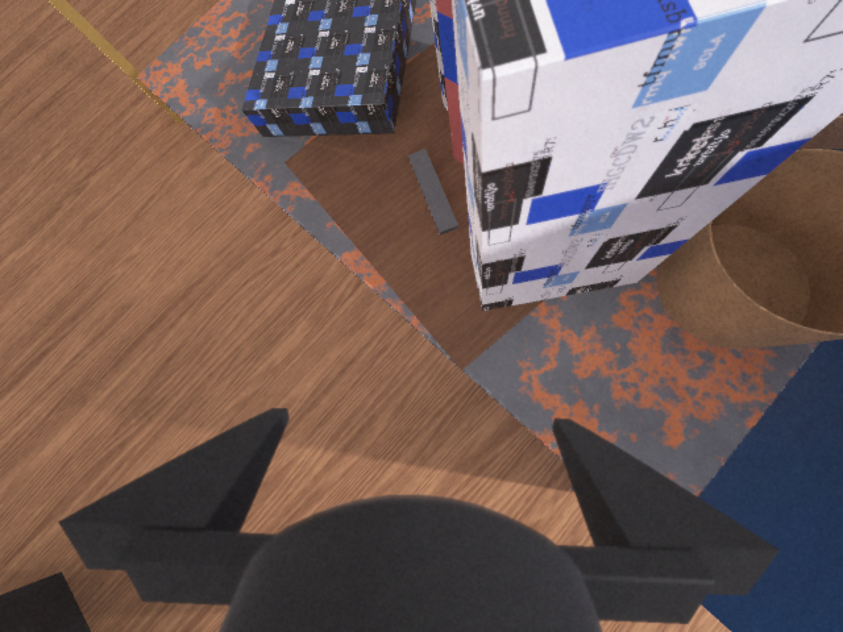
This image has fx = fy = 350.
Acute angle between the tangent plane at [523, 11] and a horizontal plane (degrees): 0 deg
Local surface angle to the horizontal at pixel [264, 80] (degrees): 0 deg
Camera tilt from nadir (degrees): 18 deg
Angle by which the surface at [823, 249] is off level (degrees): 85 deg
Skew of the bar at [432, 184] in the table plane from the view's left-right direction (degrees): 71 deg
